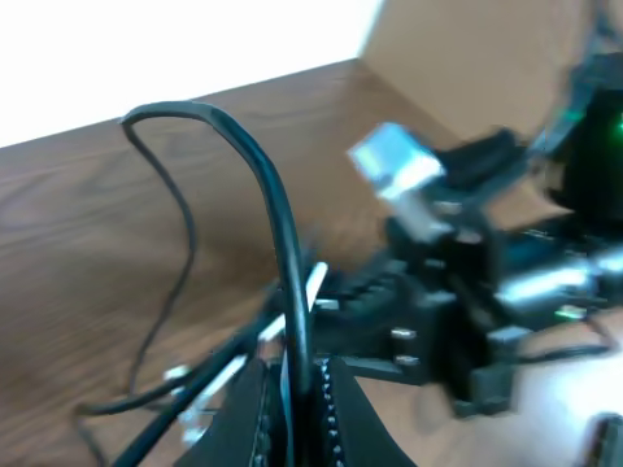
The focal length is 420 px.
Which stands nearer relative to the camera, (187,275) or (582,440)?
(187,275)

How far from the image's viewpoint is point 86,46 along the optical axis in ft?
1.584

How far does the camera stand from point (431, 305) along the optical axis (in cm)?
18.8

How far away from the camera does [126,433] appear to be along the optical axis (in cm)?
35.6

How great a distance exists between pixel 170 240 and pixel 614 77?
0.436m

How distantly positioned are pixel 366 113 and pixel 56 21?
548 millimetres

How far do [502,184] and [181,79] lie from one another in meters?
0.577

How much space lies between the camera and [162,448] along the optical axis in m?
0.359

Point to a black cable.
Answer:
(269, 195)

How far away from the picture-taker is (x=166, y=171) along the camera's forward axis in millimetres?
556

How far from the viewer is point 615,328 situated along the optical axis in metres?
0.684

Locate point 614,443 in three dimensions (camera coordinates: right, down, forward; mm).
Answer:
(365, 253, 514)

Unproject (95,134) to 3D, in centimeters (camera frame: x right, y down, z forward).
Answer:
(-29.0, -13.3, 55.3)

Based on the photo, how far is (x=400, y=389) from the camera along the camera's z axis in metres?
0.478

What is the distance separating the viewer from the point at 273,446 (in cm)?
7.4

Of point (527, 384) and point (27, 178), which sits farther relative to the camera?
point (527, 384)

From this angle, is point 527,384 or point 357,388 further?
point 527,384

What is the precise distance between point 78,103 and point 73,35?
9.1 cm
